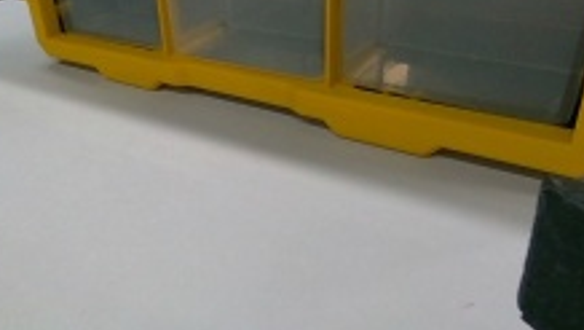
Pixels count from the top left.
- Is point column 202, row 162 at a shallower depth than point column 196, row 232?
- no
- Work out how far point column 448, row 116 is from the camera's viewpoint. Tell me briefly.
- 0.302 m, roughly.
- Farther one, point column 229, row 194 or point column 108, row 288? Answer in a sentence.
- I think point column 229, row 194.
